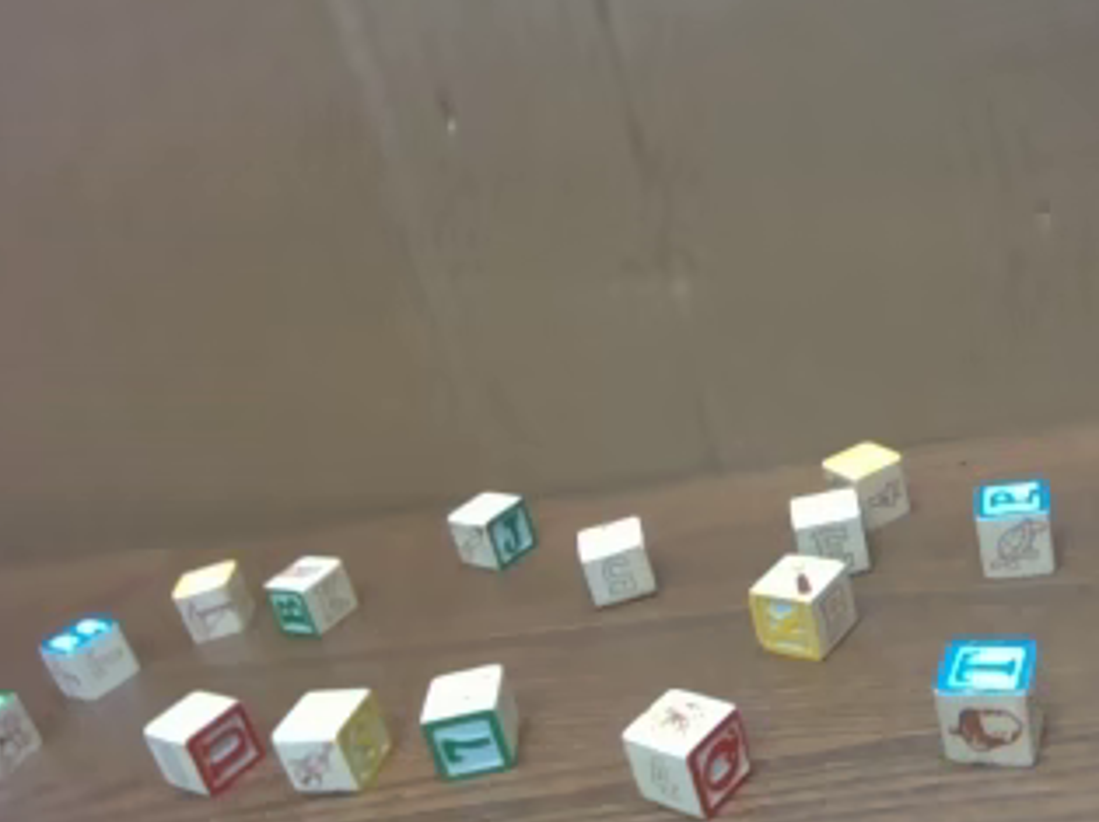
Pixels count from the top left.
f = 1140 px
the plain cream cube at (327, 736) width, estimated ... 4.5 cm
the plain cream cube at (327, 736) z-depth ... 44.4 cm
